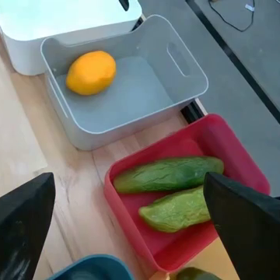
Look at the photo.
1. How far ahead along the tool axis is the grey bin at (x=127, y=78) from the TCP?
about 32.1 cm
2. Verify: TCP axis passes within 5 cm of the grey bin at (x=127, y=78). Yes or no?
yes
